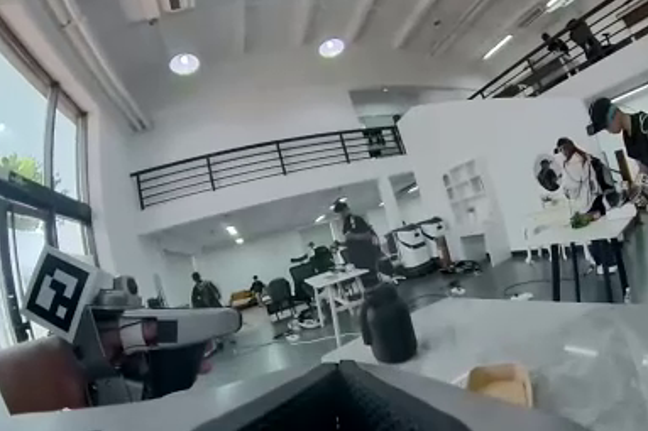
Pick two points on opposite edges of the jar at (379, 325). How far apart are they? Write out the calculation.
Actual size: about 13.7 cm
Endpoints: (361, 330), (410, 318)
Size in pixels = sqrt((410 - 361)^2 + (330 - 318)^2) = 50 px
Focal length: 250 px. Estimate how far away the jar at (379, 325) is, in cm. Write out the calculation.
Depth = focal length * actual size / size in pixels = 250 * 13.7 / 50 = 68.5 cm
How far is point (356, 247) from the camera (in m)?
3.27
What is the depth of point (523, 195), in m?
3.52
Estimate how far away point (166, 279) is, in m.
4.86
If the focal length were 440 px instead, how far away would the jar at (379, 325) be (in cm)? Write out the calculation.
Depth = focal length * actual size / size in pixels = 440 * 13.7 / 50 = 120.6 cm
